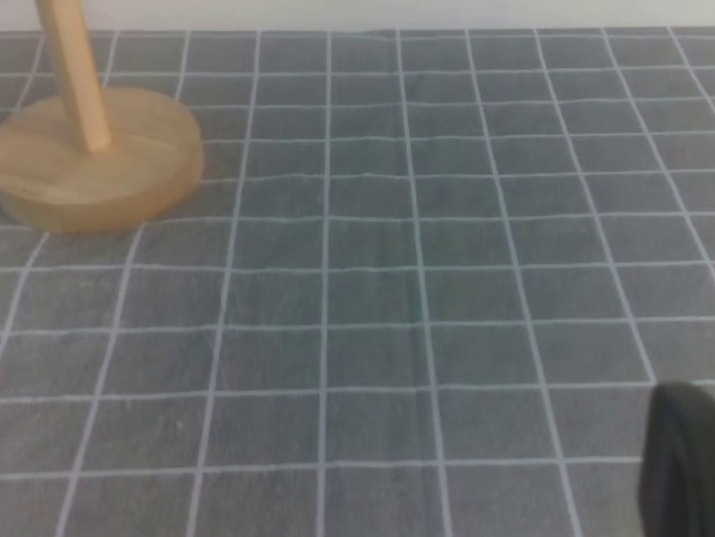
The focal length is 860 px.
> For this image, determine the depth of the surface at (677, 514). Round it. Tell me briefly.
Roughly 10 cm.
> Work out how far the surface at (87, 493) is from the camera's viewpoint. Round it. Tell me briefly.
Approximately 28 cm.
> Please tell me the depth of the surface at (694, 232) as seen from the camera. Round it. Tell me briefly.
40 cm.
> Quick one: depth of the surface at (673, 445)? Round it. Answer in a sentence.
Its depth is about 10 cm.
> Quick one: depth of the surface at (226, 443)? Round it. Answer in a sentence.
The depth is 30 cm.
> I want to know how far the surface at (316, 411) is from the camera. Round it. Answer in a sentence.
I'd say 31 cm.
